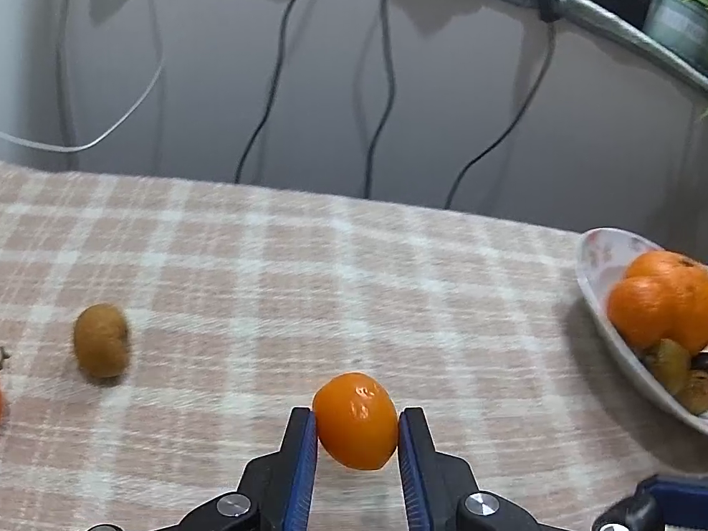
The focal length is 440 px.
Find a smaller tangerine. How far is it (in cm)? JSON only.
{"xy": [356, 415], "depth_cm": 11.5}
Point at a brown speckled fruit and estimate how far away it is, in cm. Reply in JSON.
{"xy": [101, 327], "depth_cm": 14.0}
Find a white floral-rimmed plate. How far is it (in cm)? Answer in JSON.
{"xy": [599, 244], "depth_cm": 26.3}
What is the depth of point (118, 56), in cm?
32.1
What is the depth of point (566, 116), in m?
0.433
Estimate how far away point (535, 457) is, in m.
0.172
